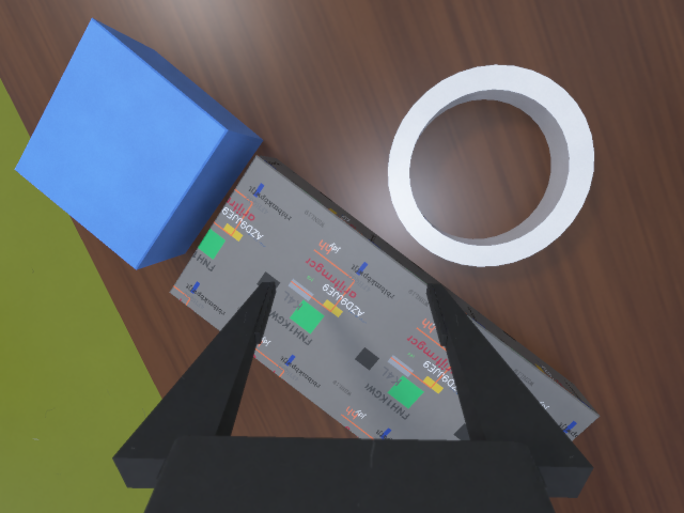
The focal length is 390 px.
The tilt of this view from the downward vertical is 14 degrees.
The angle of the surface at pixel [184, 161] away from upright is 90 degrees.
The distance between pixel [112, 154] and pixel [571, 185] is 22.8 centimeters.
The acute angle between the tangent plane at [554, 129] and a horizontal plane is 90 degrees.
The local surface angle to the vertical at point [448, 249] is 90 degrees.
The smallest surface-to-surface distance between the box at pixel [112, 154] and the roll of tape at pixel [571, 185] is 7.6 centimeters.
